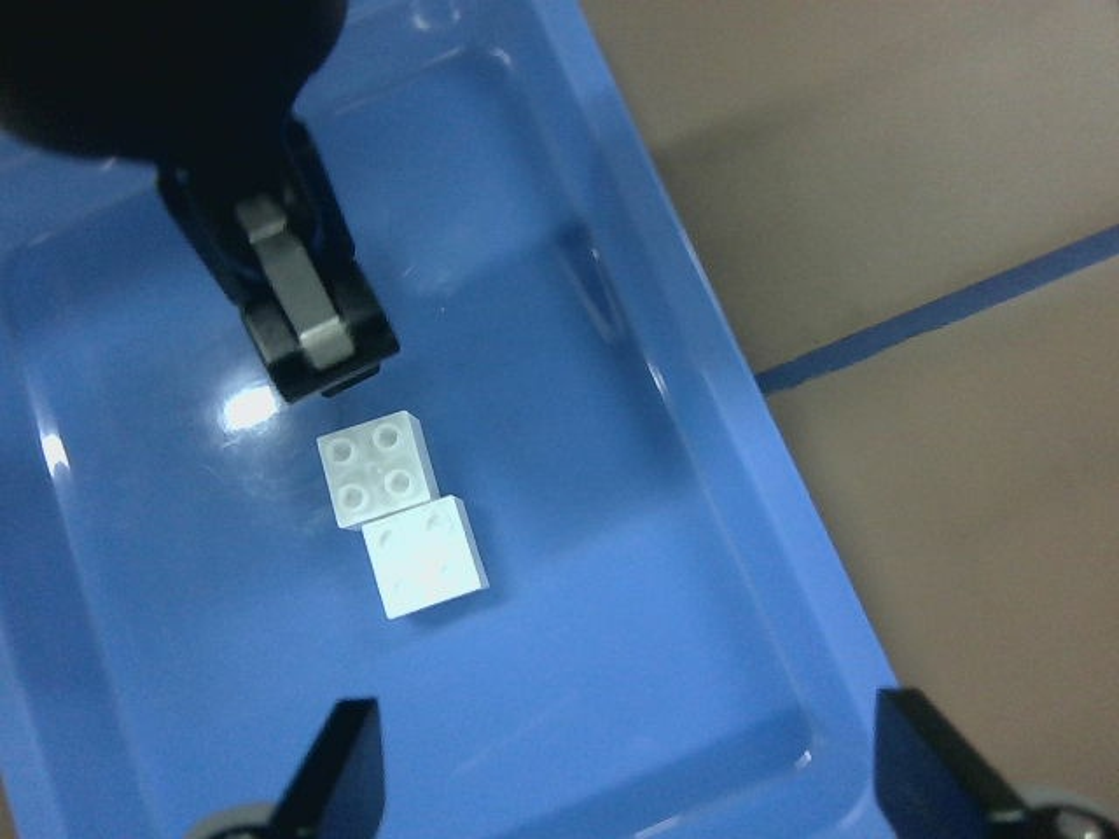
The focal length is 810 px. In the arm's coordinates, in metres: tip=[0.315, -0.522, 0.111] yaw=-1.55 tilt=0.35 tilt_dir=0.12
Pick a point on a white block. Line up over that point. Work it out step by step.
White block: at (425, 560)
Spot straight below the gripper: (614, 673)
Error right in the image ≈ -0.059 m
Error up in the image ≈ 0.037 m
Image right, in the arm's axes = (cos(yaw), sin(yaw)) = (cos(-1.55), sin(-1.55)) = (0.021, -1.000)
Image up, in the arm's axes = (-sin(yaw), cos(yaw)) = (1.000, 0.021)
Move = error right × image right + error up × image up = -0.059 × (0.021, -1.000) + 0.037 × (1.000, 0.021) = (0.036, 0.060) m
Target = tip + move = (0.315, -0.522) + (0.036, 0.060) = (0.351, -0.462) m
Length of the move = √(0.036² + 0.060²) = 0.070 m
Lined up to begin with (within 0.02 m)? 0.070 ≥ 0.02, so no
